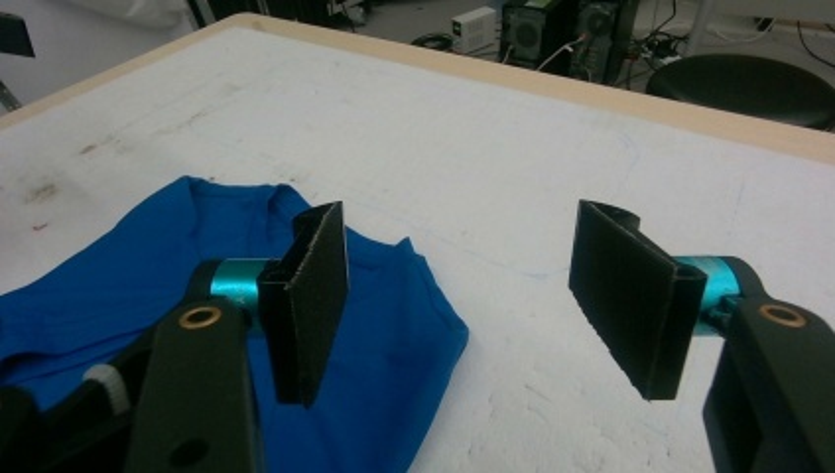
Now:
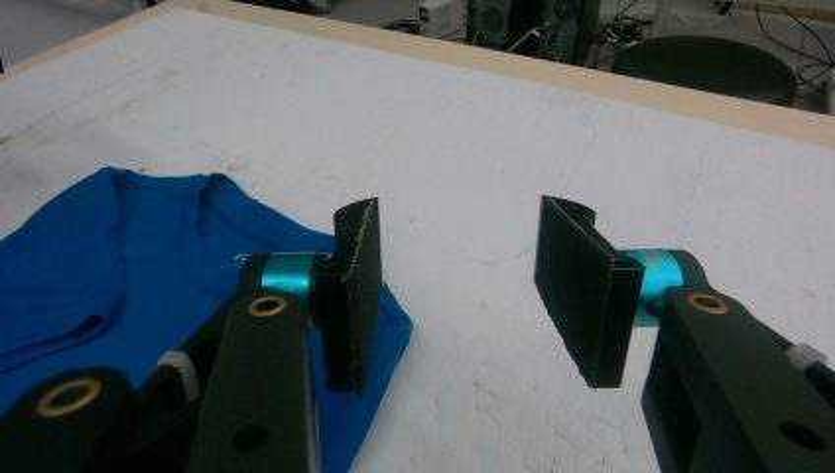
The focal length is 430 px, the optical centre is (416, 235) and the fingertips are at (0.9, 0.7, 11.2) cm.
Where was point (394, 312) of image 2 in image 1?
[451, 317]
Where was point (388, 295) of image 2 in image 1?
[443, 302]
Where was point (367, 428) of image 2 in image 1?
[430, 420]
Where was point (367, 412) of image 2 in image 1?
[431, 406]
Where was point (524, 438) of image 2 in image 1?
[573, 437]
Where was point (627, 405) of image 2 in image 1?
[671, 412]
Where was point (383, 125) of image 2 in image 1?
[432, 142]
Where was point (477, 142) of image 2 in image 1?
[523, 161]
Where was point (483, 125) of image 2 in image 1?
[528, 144]
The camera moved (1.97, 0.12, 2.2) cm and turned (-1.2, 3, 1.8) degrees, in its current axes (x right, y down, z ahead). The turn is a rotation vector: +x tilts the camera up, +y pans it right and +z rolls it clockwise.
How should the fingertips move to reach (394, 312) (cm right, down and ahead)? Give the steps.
In image 1: (451, 317)
Lens distortion: small
Without the rotation = (451, 317) rotated by (1.2, -3, -1.8) degrees = (431, 307)
Parallax in x = 431 - 394 = 37 px
Pixels from centre = 431 - 416 = 15 px
Depth = (focal length · move right - pixels from centre · move ahead) / parallax = (430 · 1.97 - 15 · 2.2) / 37 = (847.1 - 33) / 37 = 814.1 / 37 = 22.0 cm
Right of the camera = (x - centre x) · depth / focal length = (394 - 416) · 22.0 / 430 = -1.1 cm
Down from the camera = (y - centre y) · depth / focal length = (312 - 235) · 22.0 / 430 = 3.9 cm
From the fingertips = (right, down, depth) - fingertips = (-1.1, 3.9, 22.0) - (0.9, 0.7, 11.2) = (-2.0, 3.2, 10.8) cm
Between the fingers? no
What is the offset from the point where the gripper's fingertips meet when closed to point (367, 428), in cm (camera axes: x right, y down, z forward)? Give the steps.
In image 1: (430, 420)
Lens distortion: small
Without the rotation = (430, 420) rotated by (1.2, -3, -1.8) degrees = (413, 409)
Parallax in x = 413 - 367 = 46 px
Pixels from centre = 413 - 416 = -3 px
Depth = (focal length · move right - pixels from centre · move ahead) / parallax = (430 · 1.97 - (-3) · 2.2) / 46 = (847.1 - (-6.6)) / 46 = 853.7 / 46 = 18.6 cm
Right of the camera = (x - centre x) · depth / focal length = (367 - 416) · 18.6 / 430 = -2.1 cm
Down from the camera = (y - centre y) · depth / focal length = (428 - 235) · 18.6 / 430 = 8.3 cm
From the fingertips = (right, down, depth) - fingertips = (-2.1, 8.3, 18.6) - (0.9, 0.7, 11.2) = (-3.0, 7.6, 7.4) cm
Between the fingers? no
